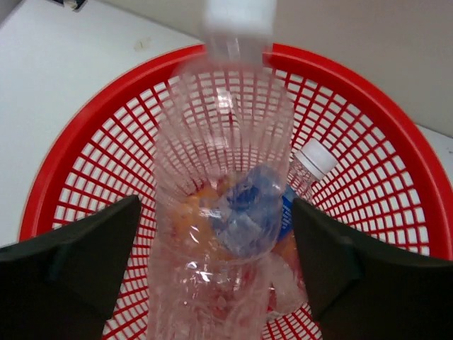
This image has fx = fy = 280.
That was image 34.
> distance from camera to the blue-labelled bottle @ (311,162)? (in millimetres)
239
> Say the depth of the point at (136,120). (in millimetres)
244
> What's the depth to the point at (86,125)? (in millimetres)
212
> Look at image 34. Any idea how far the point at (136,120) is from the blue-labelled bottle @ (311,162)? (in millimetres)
157
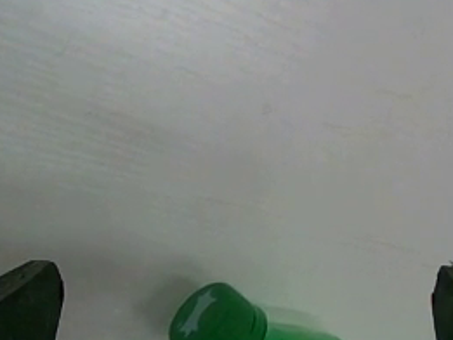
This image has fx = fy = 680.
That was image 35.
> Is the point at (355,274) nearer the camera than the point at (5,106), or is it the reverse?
point at (5,106)
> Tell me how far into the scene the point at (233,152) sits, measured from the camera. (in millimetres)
257
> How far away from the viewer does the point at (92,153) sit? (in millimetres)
241
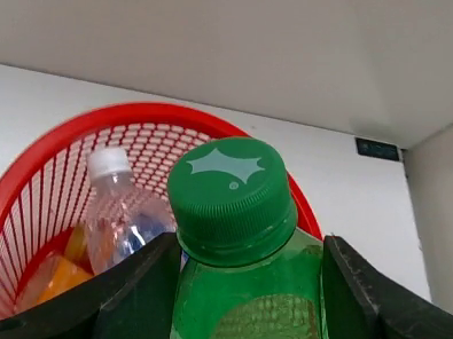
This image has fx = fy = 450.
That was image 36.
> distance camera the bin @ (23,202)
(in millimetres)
309
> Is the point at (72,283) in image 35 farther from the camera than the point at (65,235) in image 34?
Yes.
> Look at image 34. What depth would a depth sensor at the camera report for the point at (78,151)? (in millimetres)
217
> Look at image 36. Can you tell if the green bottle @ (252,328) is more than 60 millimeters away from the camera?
Yes.
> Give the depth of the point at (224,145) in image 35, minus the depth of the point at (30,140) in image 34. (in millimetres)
-186
